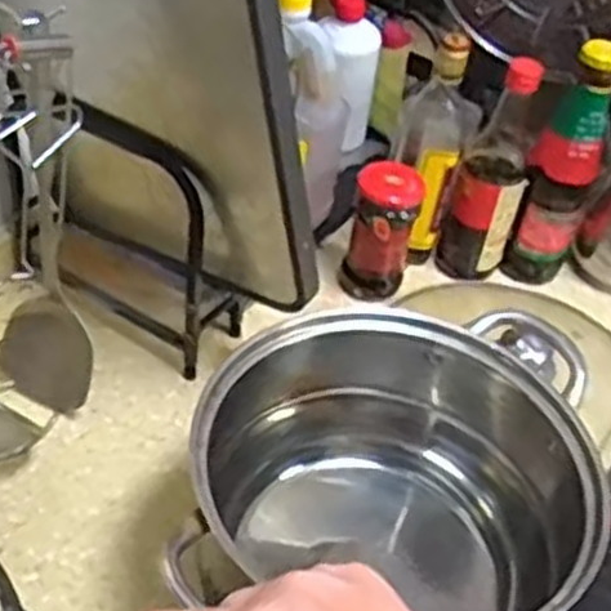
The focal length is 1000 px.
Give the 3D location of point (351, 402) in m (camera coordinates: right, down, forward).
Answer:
(0.037, 0.079, 0.829)

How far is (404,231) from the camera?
102.0 centimetres

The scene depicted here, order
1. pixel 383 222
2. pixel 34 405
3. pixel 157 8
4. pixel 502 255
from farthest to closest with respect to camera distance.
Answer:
pixel 502 255 > pixel 383 222 > pixel 34 405 > pixel 157 8

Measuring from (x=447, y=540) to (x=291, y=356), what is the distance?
18.8cm

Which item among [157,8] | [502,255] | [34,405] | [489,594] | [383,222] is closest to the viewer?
[157,8]

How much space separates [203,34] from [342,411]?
0.32 meters

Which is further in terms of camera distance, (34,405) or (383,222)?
(383,222)

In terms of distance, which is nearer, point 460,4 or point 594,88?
point 594,88

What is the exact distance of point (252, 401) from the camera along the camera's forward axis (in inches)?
30.42

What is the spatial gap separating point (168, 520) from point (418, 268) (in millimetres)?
413

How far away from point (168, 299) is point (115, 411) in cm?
14.1

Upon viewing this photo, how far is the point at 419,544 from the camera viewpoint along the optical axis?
32.20 inches

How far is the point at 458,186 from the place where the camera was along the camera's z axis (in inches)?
41.26

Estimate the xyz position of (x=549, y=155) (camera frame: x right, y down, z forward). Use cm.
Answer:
(24.7, -15.2, 102.4)

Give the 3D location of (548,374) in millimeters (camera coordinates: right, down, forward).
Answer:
(224, 63, 953)

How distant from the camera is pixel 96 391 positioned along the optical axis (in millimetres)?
916

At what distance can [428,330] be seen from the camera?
0.79m

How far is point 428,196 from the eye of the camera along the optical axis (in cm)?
103.8

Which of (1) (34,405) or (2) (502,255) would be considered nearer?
(1) (34,405)

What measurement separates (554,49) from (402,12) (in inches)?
7.12

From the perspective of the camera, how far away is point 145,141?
2.625 feet

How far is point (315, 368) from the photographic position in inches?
32.31

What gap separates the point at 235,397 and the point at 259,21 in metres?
0.29
